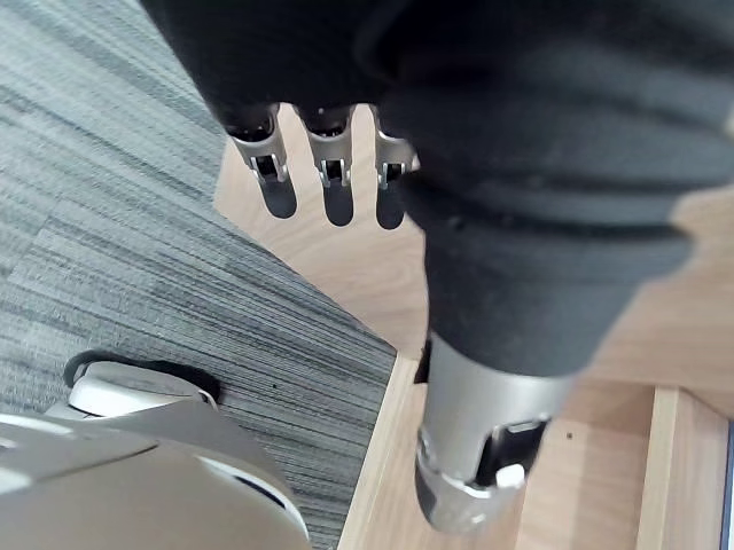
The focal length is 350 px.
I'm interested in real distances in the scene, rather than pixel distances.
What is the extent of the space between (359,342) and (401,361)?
3.61 inches

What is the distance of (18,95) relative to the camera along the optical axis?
459 mm

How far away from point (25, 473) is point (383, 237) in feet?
0.888

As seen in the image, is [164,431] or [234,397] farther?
[234,397]

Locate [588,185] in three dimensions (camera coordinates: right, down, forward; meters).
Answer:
(0.019, -0.009, 0.032)

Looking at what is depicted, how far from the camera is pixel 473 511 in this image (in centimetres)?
9.8

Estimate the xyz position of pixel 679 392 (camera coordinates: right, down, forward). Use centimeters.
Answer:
(25.7, 9.1, 29.6)

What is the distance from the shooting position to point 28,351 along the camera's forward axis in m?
0.437

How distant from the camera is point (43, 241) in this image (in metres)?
0.456

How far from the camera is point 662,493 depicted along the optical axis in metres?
0.281

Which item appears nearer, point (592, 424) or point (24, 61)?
point (24, 61)

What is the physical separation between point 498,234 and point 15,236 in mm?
631

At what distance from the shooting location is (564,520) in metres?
0.626

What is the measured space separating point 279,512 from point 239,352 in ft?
1.365

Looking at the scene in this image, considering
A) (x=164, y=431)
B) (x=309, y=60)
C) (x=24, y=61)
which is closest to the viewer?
(x=309, y=60)

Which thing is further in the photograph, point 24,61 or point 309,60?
point 24,61

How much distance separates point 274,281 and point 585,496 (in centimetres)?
66.4

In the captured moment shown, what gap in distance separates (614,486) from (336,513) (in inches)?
18.65

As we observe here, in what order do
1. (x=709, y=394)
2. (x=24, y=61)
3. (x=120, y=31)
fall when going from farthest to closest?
1. (x=120, y=31)
2. (x=24, y=61)
3. (x=709, y=394)

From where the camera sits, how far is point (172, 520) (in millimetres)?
132

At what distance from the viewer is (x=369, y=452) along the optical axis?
0.630 metres

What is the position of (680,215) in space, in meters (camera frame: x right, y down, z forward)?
(0.145, -0.033, 0.167)

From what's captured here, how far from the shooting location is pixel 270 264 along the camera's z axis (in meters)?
0.593
